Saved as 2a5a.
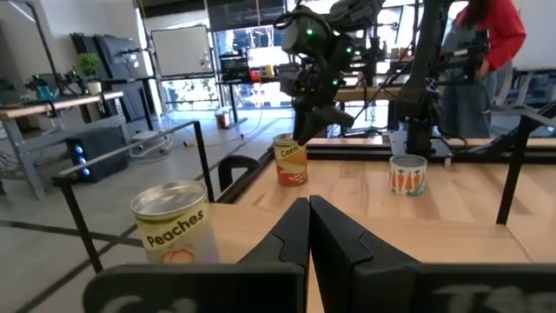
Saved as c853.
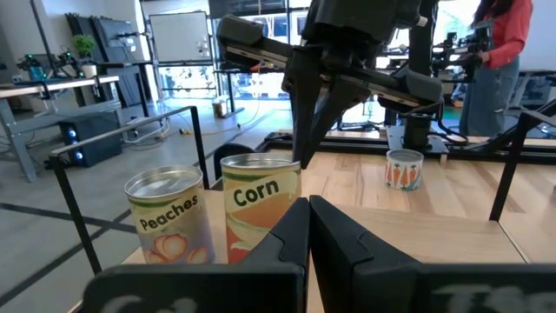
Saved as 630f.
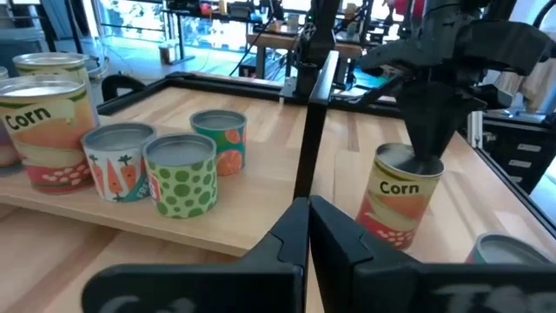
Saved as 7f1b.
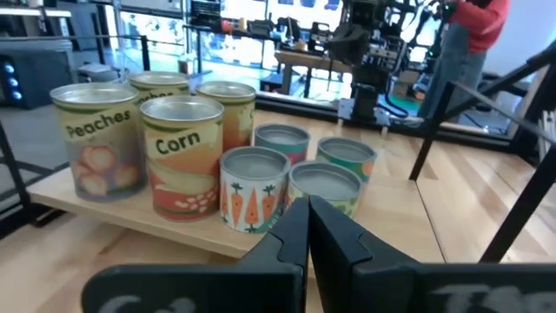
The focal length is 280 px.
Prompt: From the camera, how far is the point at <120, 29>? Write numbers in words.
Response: three hundred eighty-six centimetres

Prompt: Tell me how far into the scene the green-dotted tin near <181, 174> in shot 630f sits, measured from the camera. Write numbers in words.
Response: twenty-four centimetres

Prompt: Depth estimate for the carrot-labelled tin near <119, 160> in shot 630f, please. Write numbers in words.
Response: twenty-six centimetres

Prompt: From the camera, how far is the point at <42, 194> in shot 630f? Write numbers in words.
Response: twenty-eight centimetres

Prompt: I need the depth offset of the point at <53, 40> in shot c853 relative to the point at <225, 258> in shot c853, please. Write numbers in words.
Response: three hundred thirty-five centimetres

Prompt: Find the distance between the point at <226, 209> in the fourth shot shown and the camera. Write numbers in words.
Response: twenty-six centimetres

